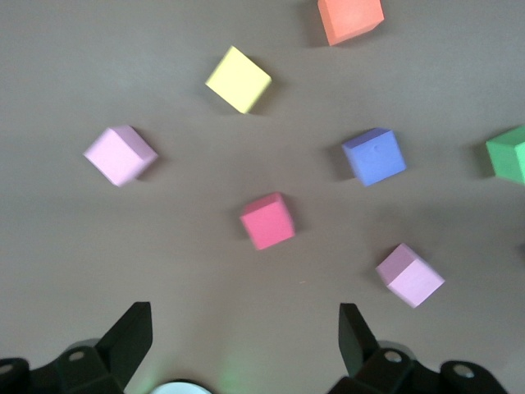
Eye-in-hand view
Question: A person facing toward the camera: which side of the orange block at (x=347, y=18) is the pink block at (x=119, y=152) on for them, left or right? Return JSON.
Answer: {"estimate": "right"}

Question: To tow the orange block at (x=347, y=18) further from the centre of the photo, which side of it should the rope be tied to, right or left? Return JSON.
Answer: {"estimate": "right"}

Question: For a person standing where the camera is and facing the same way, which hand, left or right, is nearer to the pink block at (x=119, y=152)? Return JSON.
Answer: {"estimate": "left"}

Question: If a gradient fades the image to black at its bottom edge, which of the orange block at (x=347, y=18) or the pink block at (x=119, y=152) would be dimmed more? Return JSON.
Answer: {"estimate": "the pink block"}

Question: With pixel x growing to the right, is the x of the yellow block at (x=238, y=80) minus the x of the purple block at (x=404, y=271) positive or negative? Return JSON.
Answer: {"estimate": "negative"}

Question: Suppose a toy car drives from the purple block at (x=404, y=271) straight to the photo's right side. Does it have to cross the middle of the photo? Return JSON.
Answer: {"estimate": "no"}

